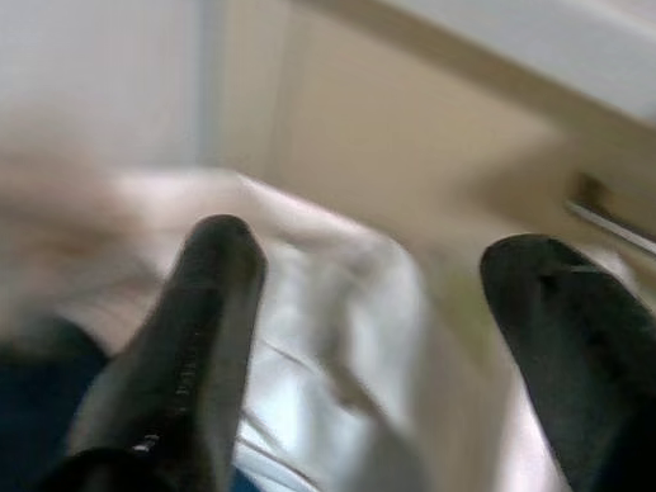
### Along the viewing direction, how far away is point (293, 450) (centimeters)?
18.8 centimeters

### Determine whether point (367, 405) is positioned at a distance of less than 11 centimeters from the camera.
no

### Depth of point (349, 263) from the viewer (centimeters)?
23.1 centimeters

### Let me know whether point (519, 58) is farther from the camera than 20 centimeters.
yes

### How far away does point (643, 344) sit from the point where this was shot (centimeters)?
6.4 centimeters

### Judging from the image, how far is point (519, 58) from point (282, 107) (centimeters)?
16.3 centimeters

